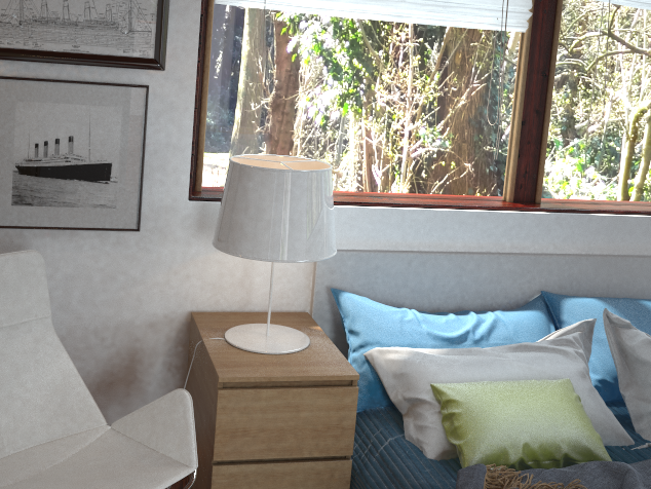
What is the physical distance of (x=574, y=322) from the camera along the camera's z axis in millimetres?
3410

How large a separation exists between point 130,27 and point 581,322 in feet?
6.08

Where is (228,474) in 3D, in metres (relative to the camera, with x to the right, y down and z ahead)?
(-0.29, 0.66, 2.70)

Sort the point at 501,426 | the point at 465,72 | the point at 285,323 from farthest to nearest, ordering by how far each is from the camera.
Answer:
1. the point at 465,72
2. the point at 285,323
3. the point at 501,426

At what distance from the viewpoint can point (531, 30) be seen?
136 inches

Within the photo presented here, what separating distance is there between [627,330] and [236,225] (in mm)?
1430

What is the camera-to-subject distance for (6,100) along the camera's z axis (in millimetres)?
2831

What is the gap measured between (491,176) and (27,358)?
6.19 ft

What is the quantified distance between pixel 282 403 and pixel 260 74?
1.21 meters

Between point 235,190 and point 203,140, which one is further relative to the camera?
point 203,140

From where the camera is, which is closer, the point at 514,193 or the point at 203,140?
the point at 203,140

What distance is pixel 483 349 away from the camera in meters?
3.02

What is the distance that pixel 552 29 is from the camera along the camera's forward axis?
137 inches

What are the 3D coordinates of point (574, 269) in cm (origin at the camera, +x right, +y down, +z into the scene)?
(97, 9, 357)

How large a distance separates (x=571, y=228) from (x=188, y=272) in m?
1.51

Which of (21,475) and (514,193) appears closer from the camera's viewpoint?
(21,475)

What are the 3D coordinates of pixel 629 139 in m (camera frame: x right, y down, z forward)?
(1.25, -0.44, 3.71)

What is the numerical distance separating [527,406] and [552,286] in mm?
917

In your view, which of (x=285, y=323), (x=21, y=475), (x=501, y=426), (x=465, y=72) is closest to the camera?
(x=21, y=475)

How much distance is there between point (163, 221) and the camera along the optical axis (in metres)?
3.11

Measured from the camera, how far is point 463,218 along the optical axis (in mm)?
3428

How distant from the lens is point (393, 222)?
11.0ft

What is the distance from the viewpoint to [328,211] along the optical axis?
2.81 metres
